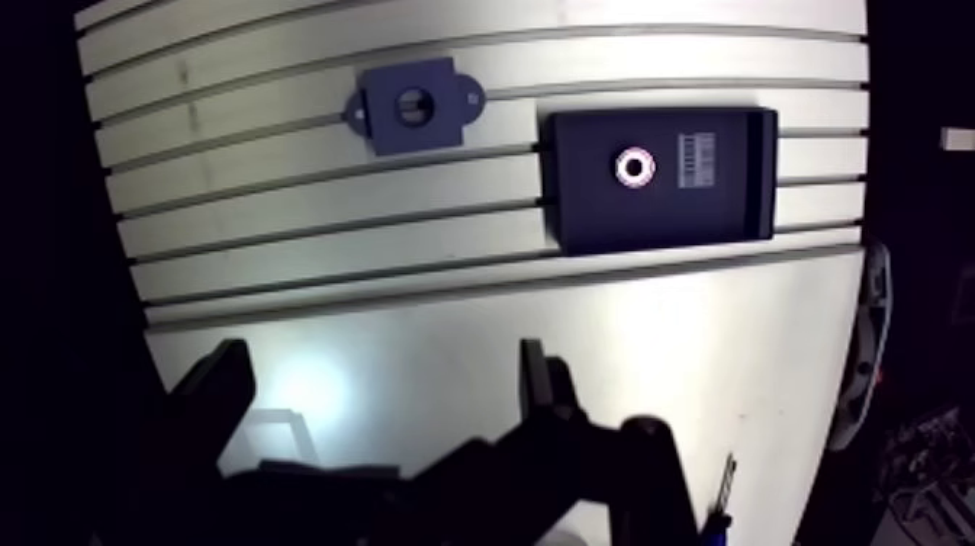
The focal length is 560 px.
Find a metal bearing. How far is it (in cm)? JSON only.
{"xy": [634, 161], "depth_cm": 47.4}
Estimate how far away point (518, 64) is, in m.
0.446
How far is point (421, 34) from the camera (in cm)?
43.4
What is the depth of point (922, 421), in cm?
177.8
